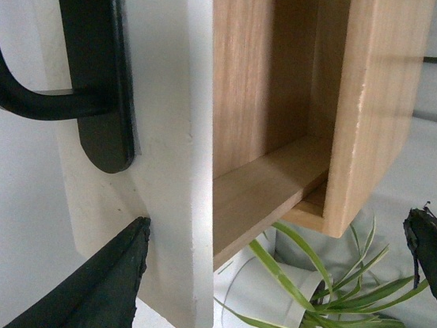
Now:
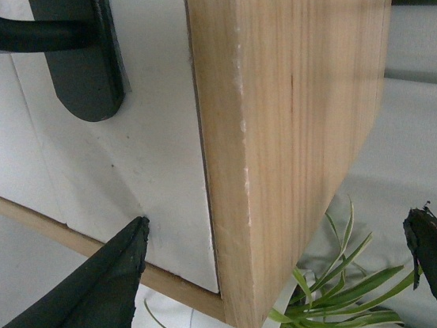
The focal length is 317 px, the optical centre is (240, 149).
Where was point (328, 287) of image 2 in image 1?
[344, 292]
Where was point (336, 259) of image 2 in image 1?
[354, 266]
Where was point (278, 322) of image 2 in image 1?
[303, 308]
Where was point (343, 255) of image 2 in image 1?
[361, 263]
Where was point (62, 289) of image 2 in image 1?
on the gripper
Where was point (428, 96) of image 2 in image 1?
out of view
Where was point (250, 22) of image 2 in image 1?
[365, 78]
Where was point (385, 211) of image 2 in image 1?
[401, 227]
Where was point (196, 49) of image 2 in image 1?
[341, 85]
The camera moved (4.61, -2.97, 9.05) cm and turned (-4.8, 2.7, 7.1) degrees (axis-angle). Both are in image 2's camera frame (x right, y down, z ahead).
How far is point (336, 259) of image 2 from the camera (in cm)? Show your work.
Match in image 1: (354, 266)
Lens distortion: small
Without the rotation = (354, 266) rotated by (4.8, -2.7, -7.1) degrees = (346, 222)
Shift in y = 222 - 259 = -37 px
Pixels from centre = 222 - 149 = 73 px
Depth = (focal length * move down - pixels from centre * move ahead) / shift = (317 * (-2.97) - 73 * 9.05) / (-37) = (-941.49 - 660.65) / (-37) = -1602.14 / (-37) = 43.3 cm
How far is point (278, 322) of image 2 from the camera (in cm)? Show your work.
Match in image 1: (303, 308)
Lens distortion: small
Without the rotation = (303, 308) rotated by (4.8, -2.7, -7.1) degrees = (302, 267)
Shift in y = 267 - 322 = -55 px
Pixels from centre = 267 - 149 = 118 px
Depth = (focal length * move down - pixels from centre * move ahead) / shift = (317 * (-2.97) - 118 * 9.05) / (-55) = (-941.49 - 1067.9) / (-55) = -2009.39 / (-55) = 36.5 cm
